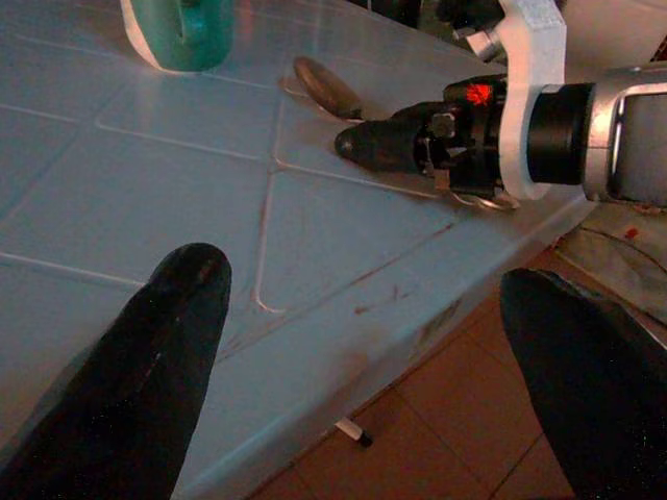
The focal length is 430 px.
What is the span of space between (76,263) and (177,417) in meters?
0.111

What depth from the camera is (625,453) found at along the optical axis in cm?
6.1

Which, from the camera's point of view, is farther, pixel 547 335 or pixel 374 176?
pixel 374 176

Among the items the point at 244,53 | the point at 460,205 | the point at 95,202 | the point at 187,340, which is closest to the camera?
the point at 187,340

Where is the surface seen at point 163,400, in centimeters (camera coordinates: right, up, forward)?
(-2.7, -2.4, 6.6)

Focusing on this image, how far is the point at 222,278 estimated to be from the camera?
9.4cm

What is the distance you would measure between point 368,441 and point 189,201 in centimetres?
77.5

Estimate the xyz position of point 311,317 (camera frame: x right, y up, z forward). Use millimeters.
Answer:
(-9, -25, 157)

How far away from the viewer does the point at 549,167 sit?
0.574 ft

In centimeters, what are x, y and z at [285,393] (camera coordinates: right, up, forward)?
(-1.6, -4.5, 13.2)

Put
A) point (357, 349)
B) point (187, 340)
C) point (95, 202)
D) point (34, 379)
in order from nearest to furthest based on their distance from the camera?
point (187, 340)
point (34, 379)
point (357, 349)
point (95, 202)

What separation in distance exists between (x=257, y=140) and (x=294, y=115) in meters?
0.044

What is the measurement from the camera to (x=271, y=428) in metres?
0.123

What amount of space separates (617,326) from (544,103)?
5.13 inches

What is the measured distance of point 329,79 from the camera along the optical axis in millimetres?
289

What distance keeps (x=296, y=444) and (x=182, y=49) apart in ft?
0.857

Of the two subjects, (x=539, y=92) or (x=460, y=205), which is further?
(x=460, y=205)

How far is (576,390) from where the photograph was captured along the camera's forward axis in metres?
0.072

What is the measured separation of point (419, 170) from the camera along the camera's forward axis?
0.696 feet

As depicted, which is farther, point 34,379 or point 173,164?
point 173,164

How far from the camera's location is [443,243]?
200 millimetres

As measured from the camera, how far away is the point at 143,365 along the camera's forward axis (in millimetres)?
62

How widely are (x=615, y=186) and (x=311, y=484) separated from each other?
79.8 centimetres
